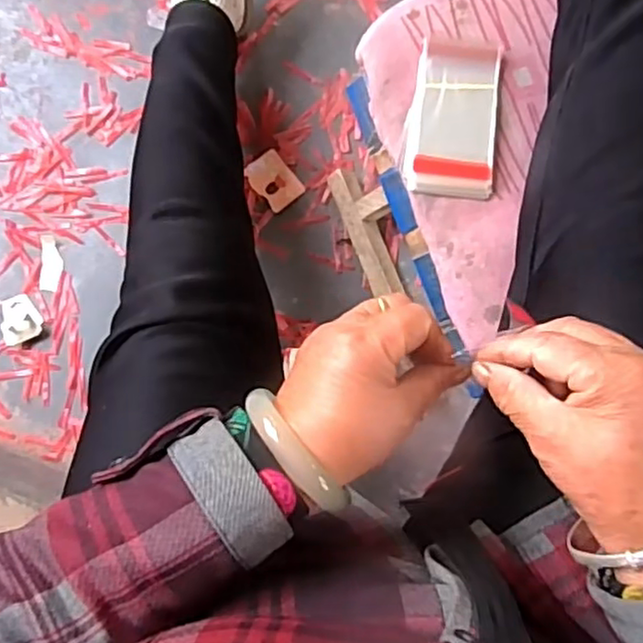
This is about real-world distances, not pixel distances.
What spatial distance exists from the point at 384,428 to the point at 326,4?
706mm

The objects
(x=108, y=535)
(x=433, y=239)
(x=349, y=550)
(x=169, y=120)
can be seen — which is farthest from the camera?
(x=169, y=120)

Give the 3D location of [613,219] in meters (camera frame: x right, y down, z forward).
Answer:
(0.194, -0.068, 0.436)

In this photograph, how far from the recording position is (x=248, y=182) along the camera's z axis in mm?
794

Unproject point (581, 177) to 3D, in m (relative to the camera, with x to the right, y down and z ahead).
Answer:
(0.179, -0.099, 0.452)

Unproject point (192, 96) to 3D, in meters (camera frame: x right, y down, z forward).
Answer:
(-0.131, -0.229, 0.663)

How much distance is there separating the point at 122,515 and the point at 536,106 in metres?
0.441

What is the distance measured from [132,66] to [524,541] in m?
0.721

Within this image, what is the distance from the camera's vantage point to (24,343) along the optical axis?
76.9 centimetres

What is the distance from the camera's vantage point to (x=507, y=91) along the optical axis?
0.532m

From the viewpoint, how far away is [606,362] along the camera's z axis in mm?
292

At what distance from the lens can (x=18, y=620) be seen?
28.2 cm

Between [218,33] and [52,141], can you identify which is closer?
[218,33]

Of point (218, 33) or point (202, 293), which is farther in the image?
point (218, 33)

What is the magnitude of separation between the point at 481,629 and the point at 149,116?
564 mm

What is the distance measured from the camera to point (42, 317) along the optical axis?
2.550 feet

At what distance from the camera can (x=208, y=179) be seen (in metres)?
0.628

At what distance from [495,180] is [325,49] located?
40.9 cm

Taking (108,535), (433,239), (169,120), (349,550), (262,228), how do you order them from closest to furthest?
1. (108,535)
2. (349,550)
3. (433,239)
4. (169,120)
5. (262,228)

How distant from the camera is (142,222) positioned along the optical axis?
0.609m

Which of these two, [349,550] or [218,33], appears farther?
[218,33]

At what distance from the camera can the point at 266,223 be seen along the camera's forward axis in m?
0.796

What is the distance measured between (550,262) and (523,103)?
0.156 metres
